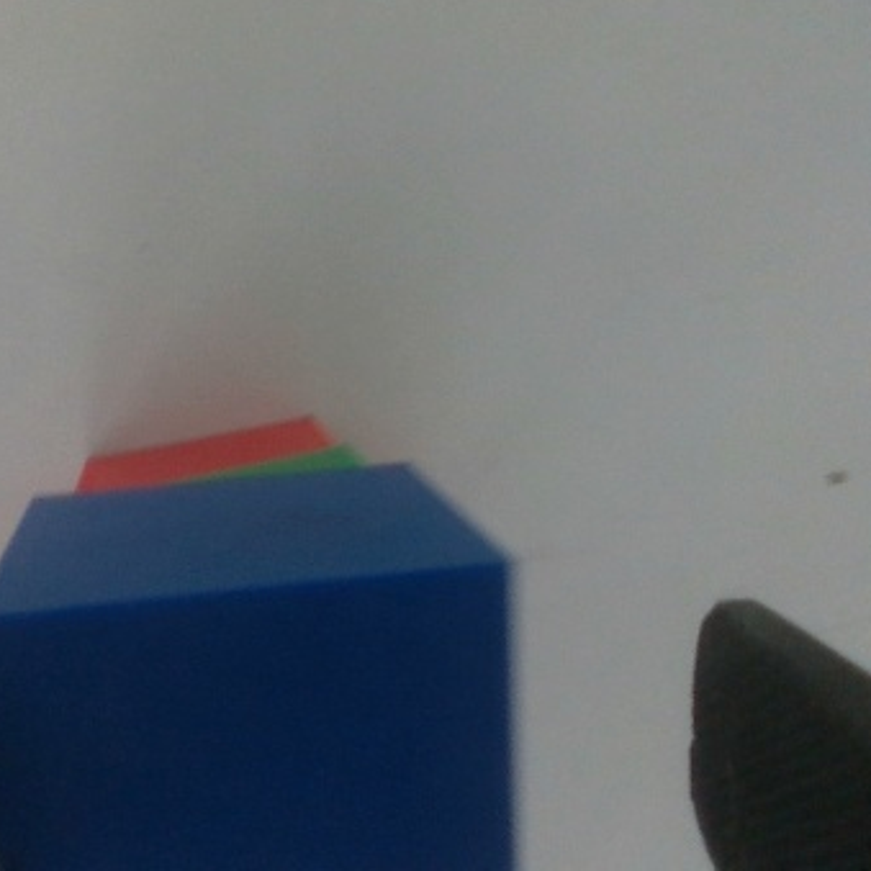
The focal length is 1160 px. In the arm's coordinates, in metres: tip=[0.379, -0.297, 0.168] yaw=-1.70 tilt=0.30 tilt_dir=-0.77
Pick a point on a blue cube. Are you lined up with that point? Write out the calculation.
Blue cube: at (250, 679)
Going straight down, the gripper lands at: (338, 689)
Error right in the image ≈ -0.009 m
Error up in the image ≈ 0.002 m
Image right, in the arm's axes = (cos(yaw), sin(yaw)) = (cos(-1.70), sin(-1.70)) = (-0.129, -0.992)
Image up, in the arm's axes = (-sin(yaw), cos(yaw)) = (0.992, -0.129)
Move = error right × image right + error up × image up = -0.009 × (-0.129, -0.992) + 0.002 × (0.992, -0.129) = (0.003, 0.009) m
New position = tip + move = (0.379, -0.297) + (0.003, 0.009) = (0.382, -0.288) m
Length of the move = √(0.003² + 0.009²) = 0.009 m
Lined up (within 0.02 m)? 0.009 < 0.02, so yes
